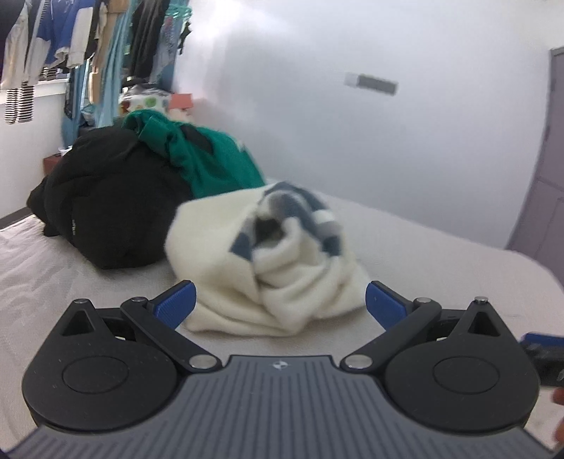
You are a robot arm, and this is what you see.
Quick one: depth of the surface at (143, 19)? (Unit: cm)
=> Depth: 102.5 cm.
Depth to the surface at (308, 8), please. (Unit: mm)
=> 1290 mm.
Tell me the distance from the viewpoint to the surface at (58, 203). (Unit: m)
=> Roughly 0.350 m from the viewpoint.
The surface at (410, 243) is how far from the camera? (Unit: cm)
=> 65.0 cm or so.
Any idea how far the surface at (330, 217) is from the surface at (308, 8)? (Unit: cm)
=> approx 166.1 cm
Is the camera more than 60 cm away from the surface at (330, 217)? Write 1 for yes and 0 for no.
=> 0
